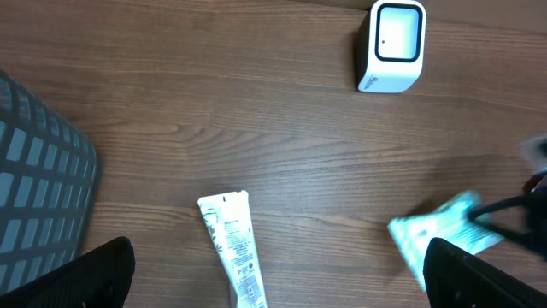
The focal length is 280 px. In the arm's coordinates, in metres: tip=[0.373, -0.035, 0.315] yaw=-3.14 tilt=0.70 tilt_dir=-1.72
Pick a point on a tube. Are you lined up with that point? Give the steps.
Tube: pixel (223, 208)
Where the gripper would land, going straight down: (246, 229)
Gap right in the picture: about -0.033 m
Gap up in the picture: about 0.028 m
Picture right, in the arm's axes = (cos(yaw), sin(yaw)) = (cos(-3.14), sin(-3.14)) = (-1.000, -0.002)
Picture up, in the arm's axes = (-sin(yaw), cos(yaw)) = (0.002, -1.000)
Move = gap right * picture right + gap up * picture up = -0.033 * (-1.000, -0.002) + 0.028 * (0.002, -1.000) = (0.033, -0.028) m
Target = tip + move = (0.373, -0.035) + (0.033, -0.028) = (0.406, -0.063) m
Length of the move = sqrt(0.033^2 + (-0.028)^2) = 0.043 m
Lined up (within 0.02 m)? 0.043 >= 0.02, so no
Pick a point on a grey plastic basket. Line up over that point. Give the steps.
Grey plastic basket: pixel (49, 162)
Where the gripper would land, going straight down: (246, 229)
Gap right in the picture: about -0.196 m
Gap up in the picture: about 0.064 m
Picture right, in the arm's axes = (cos(yaw), sin(yaw)) = (cos(-3.14), sin(-3.14)) = (-1.000, -0.002)
Picture up, in the arm's axes = (-sin(yaw), cos(yaw)) = (0.002, -1.000)
Move = gap right * picture right + gap up * picture up = -0.196 * (-1.000, -0.002) + 0.064 * (0.002, -1.000) = (0.196, -0.064) m
Target = tip + move = (0.373, -0.035) + (0.196, -0.064) = (0.569, -0.099) m
Length of the move = sqrt(0.196^2 + (-0.064)^2) = 0.206 m
Lined up before moving (within 0.02 m)? 0.206 >= 0.02, so no
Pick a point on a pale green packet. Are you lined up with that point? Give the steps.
Pale green packet: pixel (445, 223)
Where the gripper would land, going straight down: (246, 229)
Gap right in the picture: about 0.257 m
Gap up in the picture: about 0.010 m
Picture right, in the arm's axes = (cos(yaw), sin(yaw)) = (cos(-3.14), sin(-3.14)) = (-1.000, -0.002)
Picture up, in the arm's axes = (-sin(yaw), cos(yaw)) = (0.002, -1.000)
Move = gap right * picture right + gap up * picture up = 0.257 * (-1.000, -0.002) + 0.010 * (0.002, -1.000) = (-0.257, -0.011) m
Target = tip + move = (0.373, -0.035) + (-0.257, -0.011) = (0.116, -0.046) m
Length of the move = sqrt((-0.257)^2 + (-0.011)^2) = 0.257 m
Lined up (within 0.02 m)? 0.257 >= 0.02, so no
